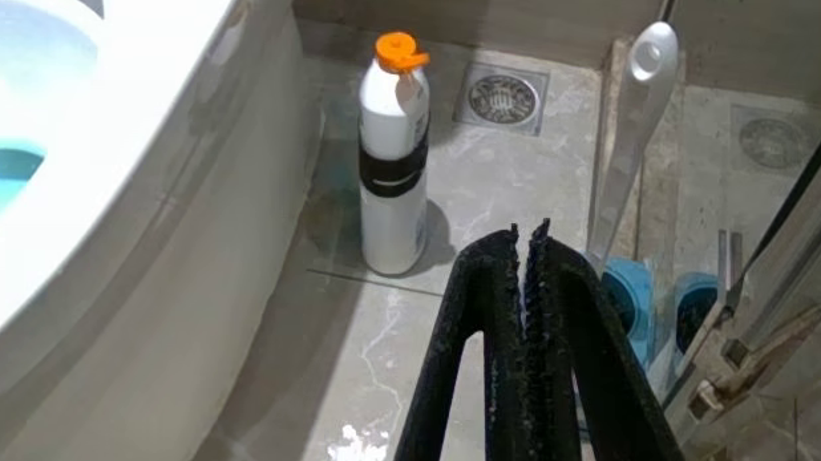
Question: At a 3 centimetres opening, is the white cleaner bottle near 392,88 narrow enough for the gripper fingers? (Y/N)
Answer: N

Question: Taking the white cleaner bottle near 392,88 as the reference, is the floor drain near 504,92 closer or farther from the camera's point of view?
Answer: Farther

